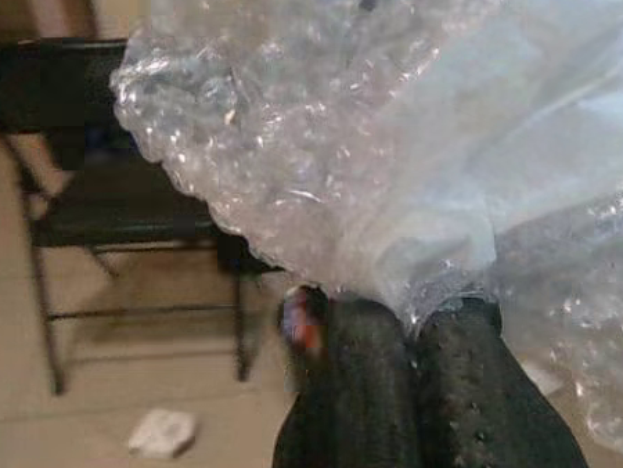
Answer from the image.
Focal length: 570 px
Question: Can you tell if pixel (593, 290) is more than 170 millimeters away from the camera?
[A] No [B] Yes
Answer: [A]

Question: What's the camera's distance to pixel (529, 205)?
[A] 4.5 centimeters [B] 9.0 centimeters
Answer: [B]

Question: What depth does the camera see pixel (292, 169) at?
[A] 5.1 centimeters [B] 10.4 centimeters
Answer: [B]

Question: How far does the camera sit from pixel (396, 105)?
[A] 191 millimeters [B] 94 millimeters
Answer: [B]

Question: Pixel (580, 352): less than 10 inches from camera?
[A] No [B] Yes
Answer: [B]

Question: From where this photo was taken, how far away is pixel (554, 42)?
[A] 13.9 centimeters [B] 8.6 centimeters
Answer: [B]

